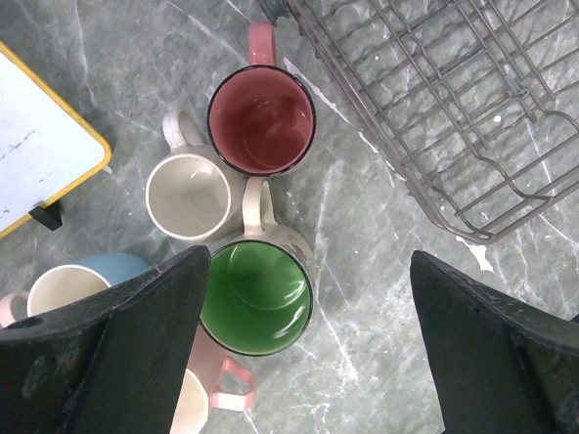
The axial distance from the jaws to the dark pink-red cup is 26 cm.
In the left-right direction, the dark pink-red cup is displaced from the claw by 6 cm to the left.
